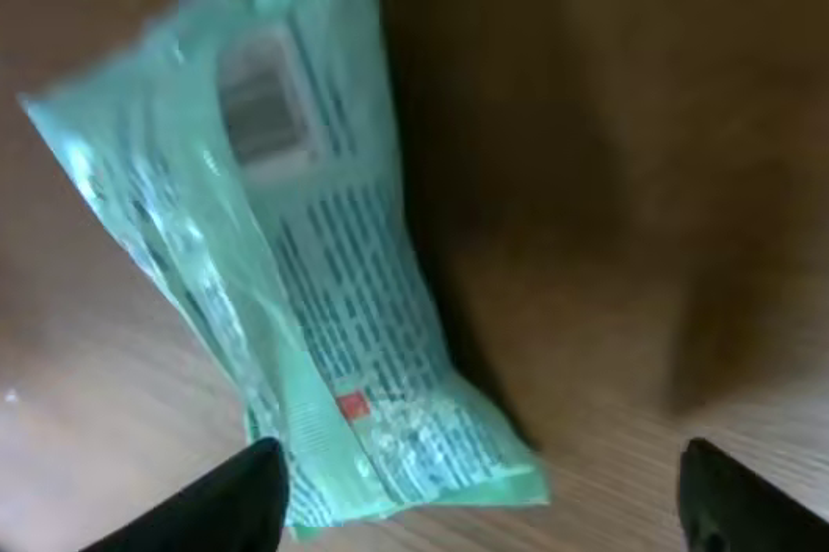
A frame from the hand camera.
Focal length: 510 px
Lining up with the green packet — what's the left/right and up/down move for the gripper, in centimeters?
Translate 4.3 centimeters left and 5.8 centimeters up.
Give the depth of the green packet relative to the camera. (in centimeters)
8.5 centimeters, roughly.
